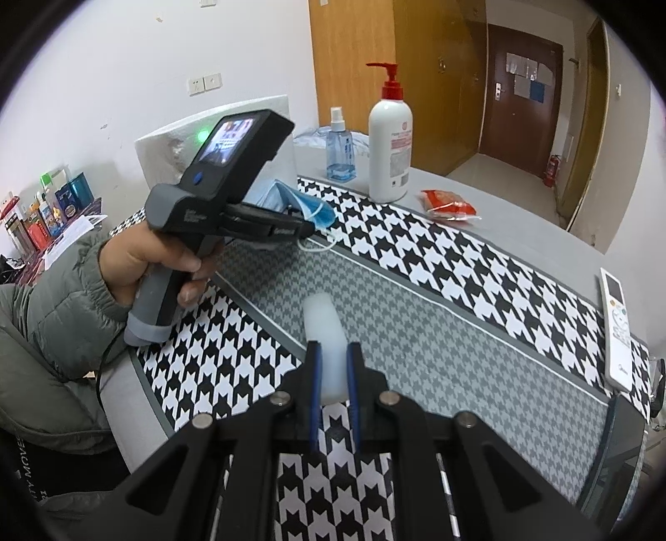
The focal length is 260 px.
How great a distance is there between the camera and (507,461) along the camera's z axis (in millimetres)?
44

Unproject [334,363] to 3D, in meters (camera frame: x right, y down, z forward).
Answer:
(0.000, 0.041, 0.127)

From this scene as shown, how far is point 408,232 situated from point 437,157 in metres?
1.979

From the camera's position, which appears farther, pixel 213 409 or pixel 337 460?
pixel 213 409

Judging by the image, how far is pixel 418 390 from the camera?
164mm

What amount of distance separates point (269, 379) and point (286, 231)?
0.116m

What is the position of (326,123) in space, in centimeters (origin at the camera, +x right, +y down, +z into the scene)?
(-4.8, -107.5, 148.0)

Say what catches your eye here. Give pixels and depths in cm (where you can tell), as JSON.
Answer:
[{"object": "white pump bottle", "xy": [390, 153], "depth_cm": 29.0}, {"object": "small blue spray bottle", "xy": [340, 150], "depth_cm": 37.1}, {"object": "red snack packet", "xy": [448, 204], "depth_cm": 29.1}, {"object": "white remote control", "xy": [617, 328]}, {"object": "houndstooth cloth", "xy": [416, 266], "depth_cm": 25.3}]

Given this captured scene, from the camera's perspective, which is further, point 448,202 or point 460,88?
point 460,88

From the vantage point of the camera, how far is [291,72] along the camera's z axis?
1.131 meters

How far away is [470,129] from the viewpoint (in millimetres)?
2235

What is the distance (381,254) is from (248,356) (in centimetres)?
16.8

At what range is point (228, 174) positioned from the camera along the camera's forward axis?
152 millimetres

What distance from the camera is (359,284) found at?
240 mm

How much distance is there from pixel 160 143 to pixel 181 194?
116 millimetres

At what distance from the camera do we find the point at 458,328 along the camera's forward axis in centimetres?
19.7

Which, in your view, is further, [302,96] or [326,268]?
[302,96]

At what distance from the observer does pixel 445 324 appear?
0.657 feet
